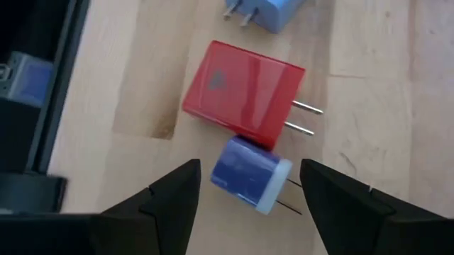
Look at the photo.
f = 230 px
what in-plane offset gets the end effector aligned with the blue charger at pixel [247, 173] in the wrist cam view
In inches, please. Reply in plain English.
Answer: The lateral and vertical move bringing the gripper in line with the blue charger at pixel [247, 173] is 0.1 inches left and 0.2 inches down.
